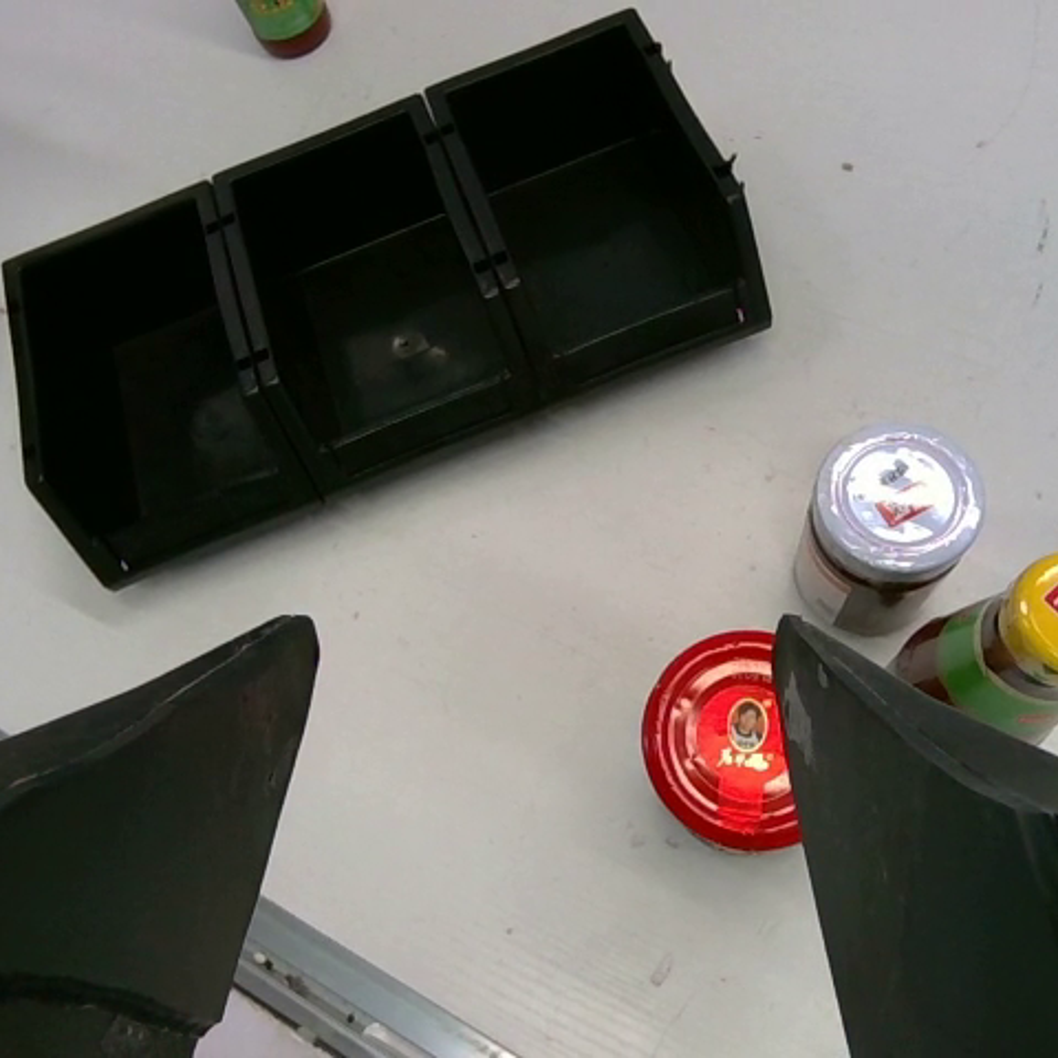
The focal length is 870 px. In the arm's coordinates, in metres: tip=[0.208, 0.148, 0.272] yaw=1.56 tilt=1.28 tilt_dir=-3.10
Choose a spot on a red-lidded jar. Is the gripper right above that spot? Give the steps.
Red-lidded jar: pixel (713, 728)
Where the gripper would land: (657, 796)
Gap right in the picture ≈ 0.027 m
Gap up in the picture ≈ 0.005 m
Picture right, in the arm's axes = (cos(yaw), sin(yaw)) = (cos(1.56), sin(1.56)) = (0.011, 1.000)
Picture up, in the arm's axes = (-sin(yaw), cos(yaw)) = (-1.000, 0.011)
Move = gap right · picture right + gap up · picture up = 0.027 · (0.011, 1.000) + 0.005 · (-1.000, 0.011) = (-0.005, 0.027) m
New position = tip + move = (0.208, 0.148) + (-0.005, 0.027) = (0.203, 0.175) m
Distance to move = √((-0.005)² + 0.027²) = 0.027 m
Lined up (within 0.02 m)? 0.027 ≥ 0.02, so no
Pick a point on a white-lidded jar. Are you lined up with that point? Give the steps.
White-lidded jar: pixel (893, 519)
Where the gripper would land: (657, 796)
Gap right in the picture ≈ 0.096 m
Gap up in the picture ≈ 0.087 m
Picture right, in the arm's axes = (cos(yaw), sin(yaw)) = (cos(1.56), sin(1.56)) = (0.011, 1.000)
Picture up, in the arm's axes = (-sin(yaw), cos(yaw)) = (-1.000, 0.011)
Move = gap right · picture right + gap up · picture up = 0.096 · (0.011, 1.000) + 0.087 · (-1.000, 0.011) = (-0.086, 0.097) m
New position = tip + move = (0.208, 0.148) + (-0.086, 0.097) = (0.122, 0.245) m
Distance to move = √((-0.086)² + 0.097²) = 0.130 m
Lined up (within 0.02 m)? 0.130 ≥ 0.02, so no
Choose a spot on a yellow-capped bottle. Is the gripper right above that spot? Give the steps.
Yellow-capped bottle: pixel (1015, 660)
Where the gripper would land: (657, 796)
Gap right in the picture ≈ 0.104 m
Gap up in the picture ≈ 0.014 m
Picture right, in the arm's axes = (cos(yaw), sin(yaw)) = (cos(1.56), sin(1.56)) = (0.011, 1.000)
Picture up, in the arm's axes = (-sin(yaw), cos(yaw)) = (-1.000, 0.011)
Move = gap right · picture right + gap up · picture up = 0.104 · (0.011, 1.000) + 0.014 · (-1.000, 0.011) = (-0.013, 0.104) m
New position = tip + move = (0.208, 0.148) + (-0.013, 0.104) = (0.195, 0.252) m
Distance to move = √((-0.013)² + 0.104²) = 0.105 m
Lined up (within 0.02 m)? 0.105 ≥ 0.02, so no
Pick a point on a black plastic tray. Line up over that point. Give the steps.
Black plastic tray: pixel (404, 281)
Where the gripper would land: (657, 796)
Gap right in the picture ≈ -0.139 m
Gap up in the picture ≈ 0.290 m
Picture right, in the arm's axes = (cos(yaw), sin(yaw)) = (cos(1.56), sin(1.56)) = (0.011, 1.000)
Picture up, in the arm's axes = (-sin(yaw), cos(yaw)) = (-1.000, 0.011)
Move = gap right · picture right + gap up · picture up = -0.139 · (0.011, 1.000) + 0.290 · (-1.000, 0.011) = (-0.292, -0.136) m
New position = tip + move = (0.208, 0.148) + (-0.292, -0.136) = (-0.084, 0.012) m
Distance to move = √((-0.292)² + (-0.136)²) = 0.322 m
Lined up before moving (within 0.02 m)? 0.322 ≥ 0.02, so no
